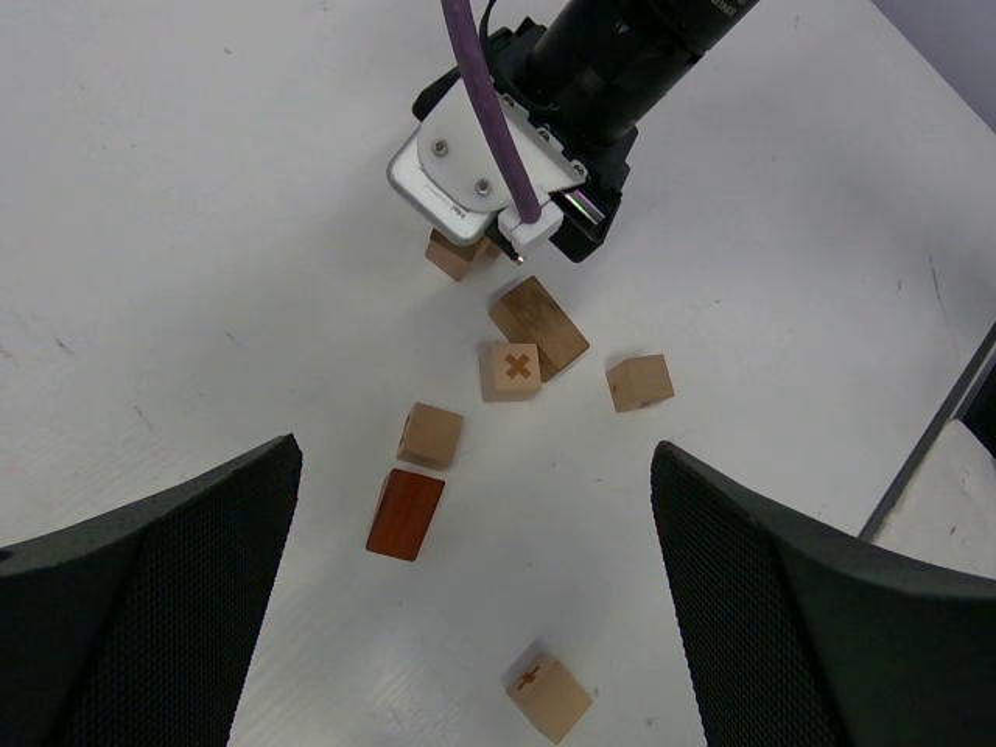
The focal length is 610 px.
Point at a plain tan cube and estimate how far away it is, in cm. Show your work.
Location: (548, 696)
Edge pixels: (529, 719), (571, 677)
Size in the image = √((571 - 529)² + (719 - 677)²) = 59 px
Actual size ≈ 3.1 cm
Distance = focal length × actual size / size in the image = 610 × 3.1 / 59 = 32.1 cm
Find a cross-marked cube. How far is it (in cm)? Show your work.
Location: (509, 366)
Edge pixels: (509, 343), (512, 401)
Size in the image = √((512 - 509)² + (401 - 343)²) = 58 px
Actual size ≈ 3.6 cm
Distance = focal length × actual size / size in the image = 610 × 3.6 / 58 = 37.9 cm
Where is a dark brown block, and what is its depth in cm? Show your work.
Location: (410, 497)
Edge pixels: (379, 507), (429, 523)
Size in the image = √((429 - 379)² + (523 - 507)²) = 52 px
Actual size ≈ 2.9 cm
Distance = focal length × actual size / size in the image = 610 × 2.9 / 52 = 34.0 cm
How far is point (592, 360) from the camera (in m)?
0.422
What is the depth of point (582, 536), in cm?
38.5
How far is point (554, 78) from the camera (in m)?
0.253
